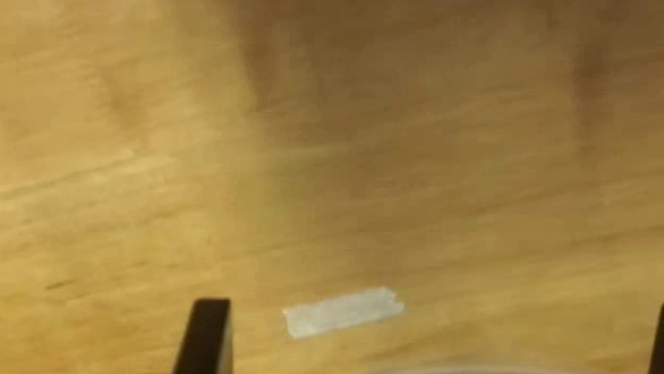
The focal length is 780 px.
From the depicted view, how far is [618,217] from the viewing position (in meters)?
0.257

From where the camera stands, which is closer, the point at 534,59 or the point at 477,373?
the point at 534,59

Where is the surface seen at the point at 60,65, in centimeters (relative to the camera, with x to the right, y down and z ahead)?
(-8.4, -3.7, 24.5)

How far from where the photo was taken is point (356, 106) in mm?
246

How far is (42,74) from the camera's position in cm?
24.6

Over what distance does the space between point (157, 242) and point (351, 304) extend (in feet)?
0.232

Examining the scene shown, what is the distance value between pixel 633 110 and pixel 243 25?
0.395 feet

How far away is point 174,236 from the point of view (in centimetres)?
26.6

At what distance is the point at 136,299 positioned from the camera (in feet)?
0.907

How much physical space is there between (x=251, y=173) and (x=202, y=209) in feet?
0.071

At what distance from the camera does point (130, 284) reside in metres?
0.274

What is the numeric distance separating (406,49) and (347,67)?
18 millimetres

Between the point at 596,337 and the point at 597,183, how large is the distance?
0.192 feet

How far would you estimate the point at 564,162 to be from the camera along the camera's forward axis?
25.1cm

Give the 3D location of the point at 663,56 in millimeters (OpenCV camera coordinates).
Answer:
(97, -38, 236)

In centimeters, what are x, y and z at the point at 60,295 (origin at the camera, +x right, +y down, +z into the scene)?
(-9.8, 3.9, 27.8)

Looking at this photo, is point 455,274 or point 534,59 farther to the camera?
point 455,274

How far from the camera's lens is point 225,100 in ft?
0.812

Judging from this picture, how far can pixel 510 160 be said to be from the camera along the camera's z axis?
0.251 m

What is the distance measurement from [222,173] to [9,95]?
7.1 centimetres

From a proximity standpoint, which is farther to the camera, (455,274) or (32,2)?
(455,274)
